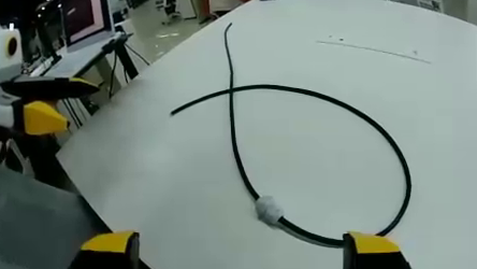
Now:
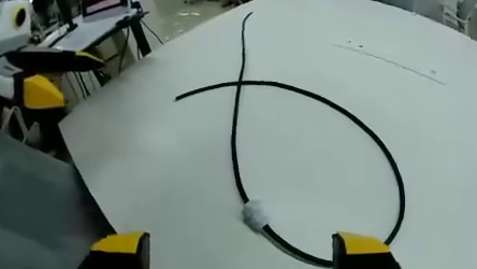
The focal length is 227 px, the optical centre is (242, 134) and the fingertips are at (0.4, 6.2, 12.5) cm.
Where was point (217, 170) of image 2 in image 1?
[222, 174]
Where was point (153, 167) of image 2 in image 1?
[158, 181]
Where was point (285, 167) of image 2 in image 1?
[289, 161]
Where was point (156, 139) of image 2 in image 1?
[158, 154]
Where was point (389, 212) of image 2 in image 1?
[397, 193]
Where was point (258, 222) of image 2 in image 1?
[273, 216]
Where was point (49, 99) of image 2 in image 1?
[51, 123]
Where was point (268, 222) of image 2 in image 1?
[282, 214]
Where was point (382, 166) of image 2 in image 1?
[385, 150]
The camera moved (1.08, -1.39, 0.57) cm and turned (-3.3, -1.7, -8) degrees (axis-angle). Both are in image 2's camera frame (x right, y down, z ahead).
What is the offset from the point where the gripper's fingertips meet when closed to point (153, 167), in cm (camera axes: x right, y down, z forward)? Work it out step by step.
Match in image 1: (158, 181)
Lens distortion: small
Without the rotation = (158, 181) rotated by (3.3, 1.7, 8) degrees = (162, 156)
Shift in y = 156 - 167 = -11 px
Pixels from centre = 156 - 134 = 22 px
Depth = (focal length × move down - pixels from centre × move ahead) / shift = (227 × (-1.39) - 22 × 0.57) / (-11) = (-315.53 - 12.54) / (-11) = -328.07 / (-11) = 29.8 cm
Right of the camera ≈ -12.6 cm
Down from the camera ≈ 4.5 cm
From the fingertips = (right, down, depth) - fingertips = (-12.6, 4.5, 29.8) - (0.4, 6.2, 12.5) = (-13.0, -1.7, 17.3) cm
Between the fingers? no
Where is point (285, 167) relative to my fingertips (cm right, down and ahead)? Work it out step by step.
Match in image 1: (289, 161)
Lens distortion: small
Without the rotation = (289, 161) rotated by (3.3, 1.7, 8) degrees = (292, 155)
Shift in y = 155 - 167 = -12 px
Pixels from centre = 155 - 134 = 21 px
Depth = (focal length × move down - pixels from centre × move ahead) / shift = (227 × (-1.39) - 21 × 0.57) / (-12) = (-315.53 - 11.97) / (-12) = -327.5 / (-12) = 27.3 cm
Right of the camera = (x - centre x) × depth / focal length = (285 - 242) × 27.3 / 227 = 5.2 cm
Down from the camera = (y - centre y) × depth / focal length = (167 - 134) × 27.3 / 227 = 4.0 cm
From the fingertips = (right, down, depth) - fingertips = (5.2, 4.0, 27.3) - (0.4, 6.2, 12.5) = (4.8, -2.2, 14.8) cm
Between the fingers? no
